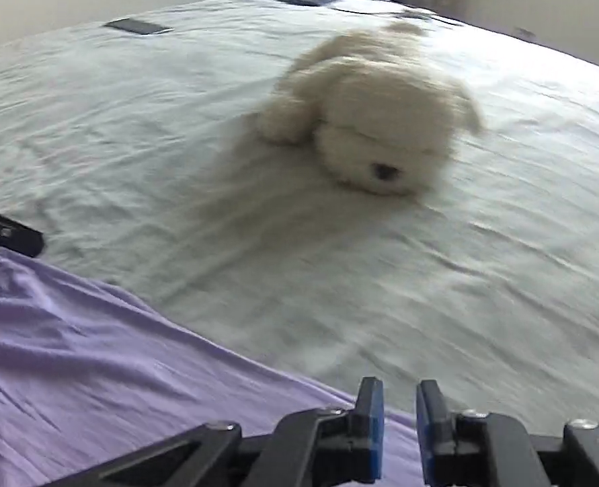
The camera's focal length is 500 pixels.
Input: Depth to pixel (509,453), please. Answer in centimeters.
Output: 7.5 centimeters
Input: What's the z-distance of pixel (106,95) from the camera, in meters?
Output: 0.633 meters
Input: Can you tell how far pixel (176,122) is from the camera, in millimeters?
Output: 541 millimeters
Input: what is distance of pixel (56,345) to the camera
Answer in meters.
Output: 0.262 meters
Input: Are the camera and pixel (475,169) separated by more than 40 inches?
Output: no
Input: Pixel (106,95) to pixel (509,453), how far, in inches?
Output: 26.8 inches
